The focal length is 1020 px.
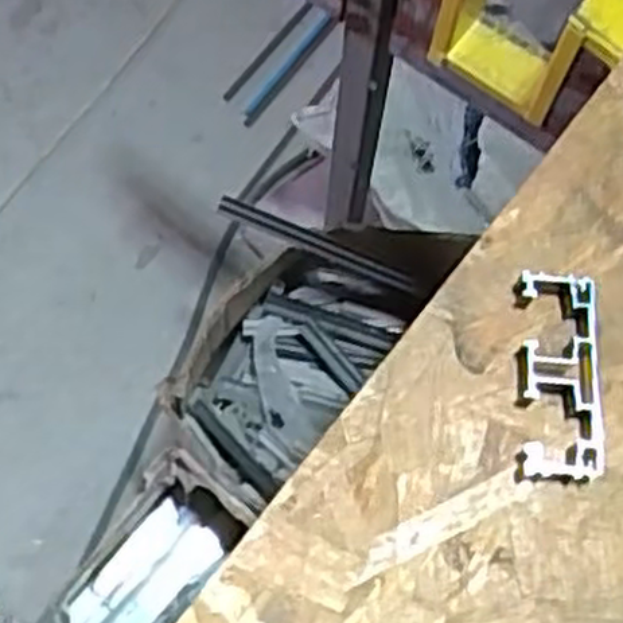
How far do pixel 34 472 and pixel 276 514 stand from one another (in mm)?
966

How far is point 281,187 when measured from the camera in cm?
145.0

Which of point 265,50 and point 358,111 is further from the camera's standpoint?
point 265,50

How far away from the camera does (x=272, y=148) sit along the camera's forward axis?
1470 millimetres

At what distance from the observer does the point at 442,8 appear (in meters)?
0.607

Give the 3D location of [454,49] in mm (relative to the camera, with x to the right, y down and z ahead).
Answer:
(92, -168, 646)

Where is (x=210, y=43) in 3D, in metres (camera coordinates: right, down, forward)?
(-0.158, -0.419, 1.561)

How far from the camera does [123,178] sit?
1498mm

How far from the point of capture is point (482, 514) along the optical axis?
1.481ft

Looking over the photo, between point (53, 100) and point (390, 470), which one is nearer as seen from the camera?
point (390, 470)

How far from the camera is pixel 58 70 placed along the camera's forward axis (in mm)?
1597

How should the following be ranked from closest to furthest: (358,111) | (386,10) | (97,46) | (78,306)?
1. (386,10)
2. (358,111)
3. (78,306)
4. (97,46)

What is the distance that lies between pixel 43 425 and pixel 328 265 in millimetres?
516

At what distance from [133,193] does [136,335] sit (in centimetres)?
21.9

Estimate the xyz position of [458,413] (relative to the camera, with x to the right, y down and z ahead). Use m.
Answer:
(0.065, 0.045, 0.465)

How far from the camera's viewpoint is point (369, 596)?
43.9 cm

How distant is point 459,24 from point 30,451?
0.928 m

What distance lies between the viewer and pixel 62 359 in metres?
1.409

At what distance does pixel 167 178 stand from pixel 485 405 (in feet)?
3.576

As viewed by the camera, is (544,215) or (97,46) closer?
(544,215)

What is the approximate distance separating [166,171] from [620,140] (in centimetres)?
106.5

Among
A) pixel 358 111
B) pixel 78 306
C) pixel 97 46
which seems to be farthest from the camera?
pixel 97 46

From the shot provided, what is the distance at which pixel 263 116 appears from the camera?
4.984ft
